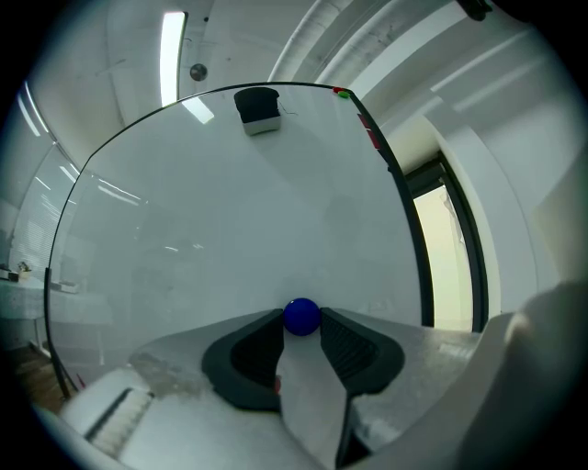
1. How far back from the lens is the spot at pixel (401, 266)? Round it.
12 centimetres
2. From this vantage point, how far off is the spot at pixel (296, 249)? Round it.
12 centimetres
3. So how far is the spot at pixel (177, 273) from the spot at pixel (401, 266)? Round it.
22 centimetres
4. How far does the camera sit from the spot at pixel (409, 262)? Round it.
12 centimetres
